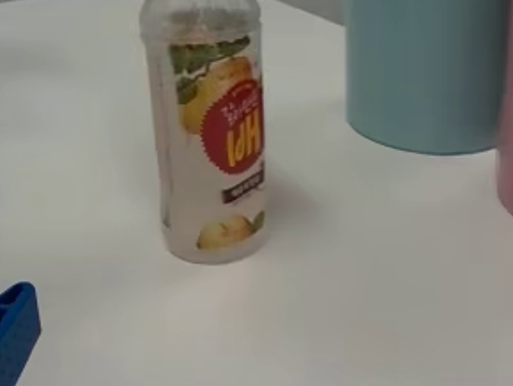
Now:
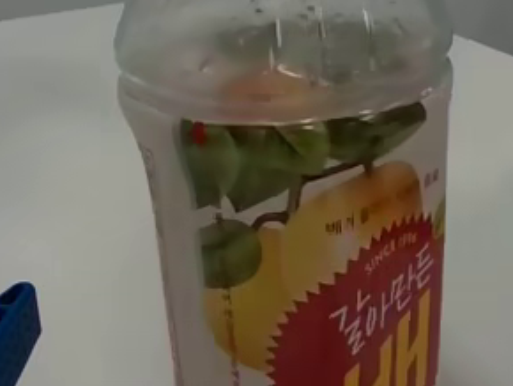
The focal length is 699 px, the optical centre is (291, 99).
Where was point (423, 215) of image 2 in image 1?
[253, 78]
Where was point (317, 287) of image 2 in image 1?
[216, 100]
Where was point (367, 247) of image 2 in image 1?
[232, 86]
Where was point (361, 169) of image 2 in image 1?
[229, 58]
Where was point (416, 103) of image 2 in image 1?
[246, 36]
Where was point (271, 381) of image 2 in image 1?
[201, 138]
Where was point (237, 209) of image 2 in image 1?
[189, 74]
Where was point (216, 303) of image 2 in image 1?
[181, 110]
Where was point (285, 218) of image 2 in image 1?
[204, 75]
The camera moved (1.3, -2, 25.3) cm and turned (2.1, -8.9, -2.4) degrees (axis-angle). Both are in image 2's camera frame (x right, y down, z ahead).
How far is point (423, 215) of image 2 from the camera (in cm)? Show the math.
In image 1: (253, 78)
Lens distortion: small
With the camera's turn undone = (253, 78) rotated by (-2.1, 8.9, 2.4) degrees = (362, 104)
Disparity in y = 104 - 215 = -111 px
Pixels from centre = 104 - 99 = 5 px
Depth = (focal length * move down - pixels from centre * move ahead) / disparity = (699 * (-2) - 5 * 25.3) / (-111) = (-1398 - 126.5) / (-111) = -1524.5 / (-111) = 13.7 cm
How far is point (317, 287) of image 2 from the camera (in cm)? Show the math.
In image 1: (216, 100)
Lens distortion: small
With the camera's turn undone = (216, 100) rotated by (-2.1, 8.9, 2.4) degrees = (324, 125)
Disparity in y = 125 - 287 = -162 px
Pixels from centre = 125 - 99 = 26 px
Depth = (focal length * move down - pixels from centre * move ahead) / disparity = (699 * (-2) - 26 * 25.3) / (-162) = (-1398 - 657.8) / (-162) = -2055.8 / (-162) = 12.7 cm
